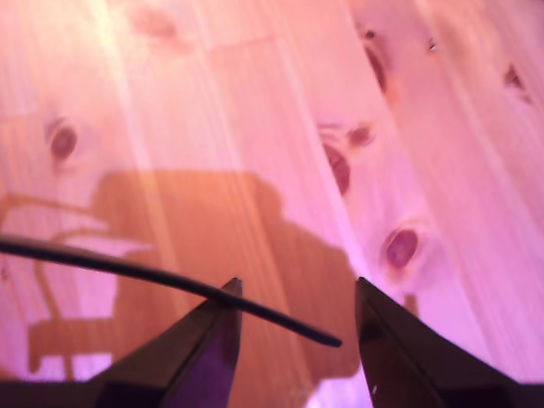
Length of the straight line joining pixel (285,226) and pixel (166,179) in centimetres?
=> 6.8cm
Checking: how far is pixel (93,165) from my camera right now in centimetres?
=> 23.8cm
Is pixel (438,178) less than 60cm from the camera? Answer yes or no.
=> yes
